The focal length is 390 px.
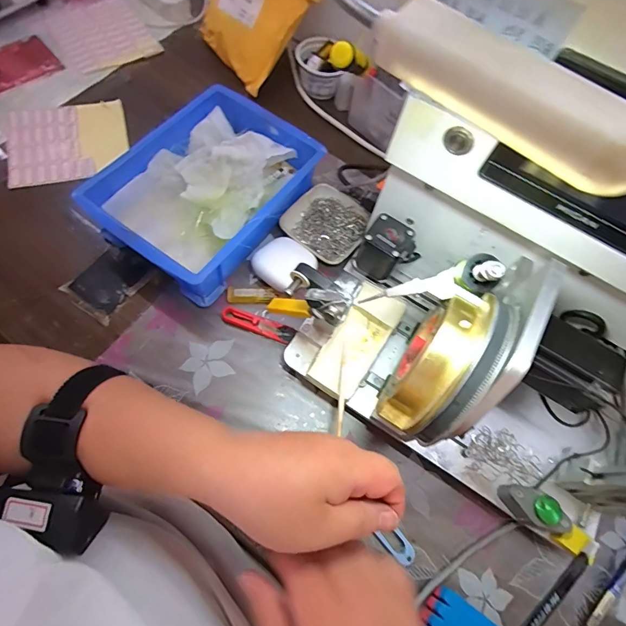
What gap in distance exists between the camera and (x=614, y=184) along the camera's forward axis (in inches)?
4.08

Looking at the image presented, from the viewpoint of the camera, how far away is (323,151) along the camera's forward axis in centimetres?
47.5

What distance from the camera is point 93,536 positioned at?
0.247m

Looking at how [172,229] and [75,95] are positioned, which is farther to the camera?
[75,95]

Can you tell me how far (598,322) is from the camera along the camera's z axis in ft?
1.146

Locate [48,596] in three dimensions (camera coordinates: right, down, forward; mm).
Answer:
(-144, 154, 209)

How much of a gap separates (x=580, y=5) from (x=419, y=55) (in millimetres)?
128

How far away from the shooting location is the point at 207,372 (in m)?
0.429

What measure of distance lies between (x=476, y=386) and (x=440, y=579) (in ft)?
0.781

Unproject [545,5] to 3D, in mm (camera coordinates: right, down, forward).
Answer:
(112, -149, 187)

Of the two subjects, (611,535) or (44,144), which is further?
(44,144)

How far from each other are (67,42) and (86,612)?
844mm

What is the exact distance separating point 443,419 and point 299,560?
128mm

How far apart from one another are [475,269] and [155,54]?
65.9cm

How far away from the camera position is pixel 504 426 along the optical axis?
0.415 meters

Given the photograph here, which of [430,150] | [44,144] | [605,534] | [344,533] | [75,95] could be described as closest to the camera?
[344,533]

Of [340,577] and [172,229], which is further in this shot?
[172,229]

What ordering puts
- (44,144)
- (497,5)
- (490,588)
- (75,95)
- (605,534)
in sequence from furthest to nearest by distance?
(75,95) → (44,144) → (605,534) → (490,588) → (497,5)

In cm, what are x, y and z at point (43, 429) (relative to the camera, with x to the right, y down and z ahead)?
(-17.3, 7.4, 24.6)

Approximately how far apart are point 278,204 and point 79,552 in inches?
14.46

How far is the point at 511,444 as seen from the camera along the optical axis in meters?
0.408

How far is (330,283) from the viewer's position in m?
0.333

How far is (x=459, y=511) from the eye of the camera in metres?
0.397
